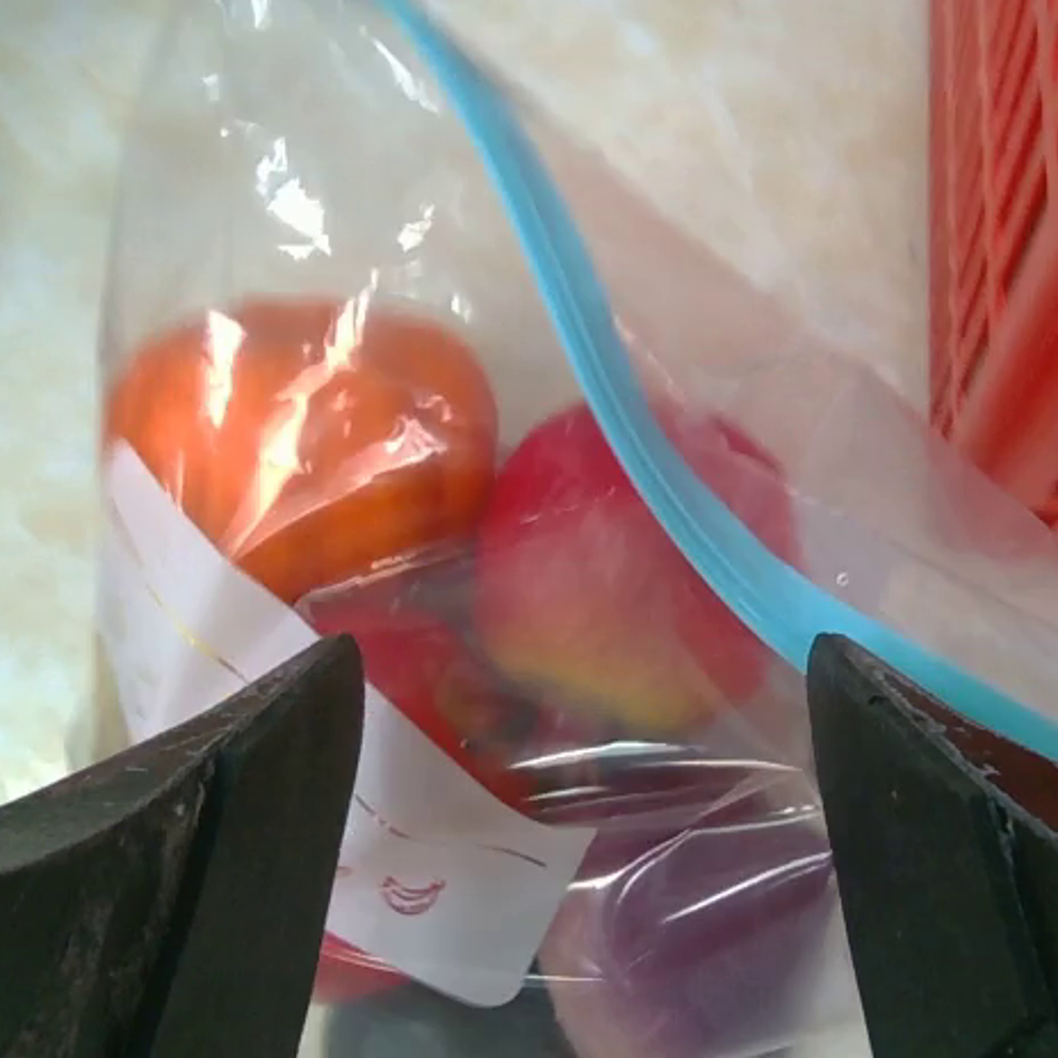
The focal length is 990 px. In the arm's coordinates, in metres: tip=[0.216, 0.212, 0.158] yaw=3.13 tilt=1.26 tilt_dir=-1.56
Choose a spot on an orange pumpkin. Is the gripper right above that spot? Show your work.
Orange pumpkin: at (306, 407)
Going straight down, the gripper lands at: (604, 713)
Gap right in the image ≈ -0.057 m
Gap up in the image ≈ 0.055 m
Image right, in the arm's axes = (cos(yaw), sin(yaw)) = (cos(3.13), sin(3.13)) = (-1.000, 0.012)
Image up, in the arm's axes = (-sin(yaw), cos(yaw)) = (-0.012, -1.000)
Move = gap right · image right + gap up · image up = -0.057 · (-1.000, 0.012) + 0.055 · (-0.012, -1.000) = (0.056, -0.056) m
Goal = tip + move = (0.216, 0.212) + (0.056, -0.056) = (0.272, 0.156) m
Length of the move = √(0.056² + (-0.056)²) = 0.079 m
Lined up (within 0.02 m)? 0.079 ≥ 0.02, so no
